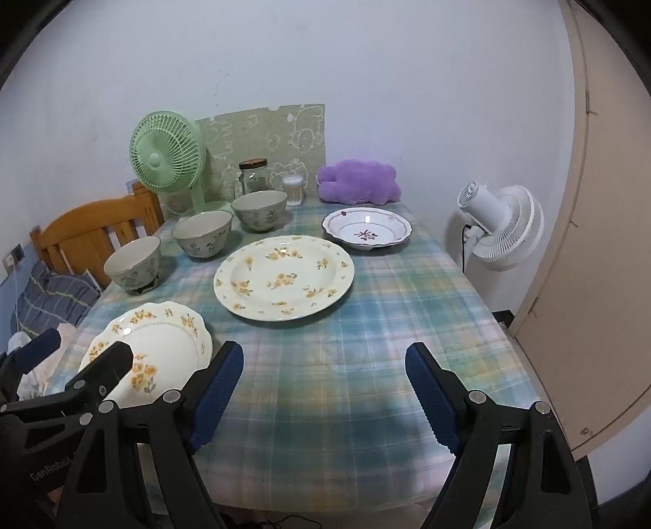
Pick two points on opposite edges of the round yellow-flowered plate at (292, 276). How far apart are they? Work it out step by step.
Actual size ≈ 20.2 cm
Edges: (213, 284), (354, 272)
Size in pixels = √((354 - 213)² + (284 - 272)²) = 142 px
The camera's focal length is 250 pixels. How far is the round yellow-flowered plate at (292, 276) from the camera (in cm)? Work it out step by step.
Depth = focal length × actual size / size in pixels = 250 × 20.2 / 142 = 35.6 cm
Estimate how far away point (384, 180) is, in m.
0.624
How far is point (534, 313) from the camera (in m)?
0.928
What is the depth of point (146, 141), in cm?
38.9
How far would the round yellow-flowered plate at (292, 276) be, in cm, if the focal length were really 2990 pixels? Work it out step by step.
Depth = focal length × actual size / size in pixels = 2990 × 20.2 / 142 = 425.3 cm
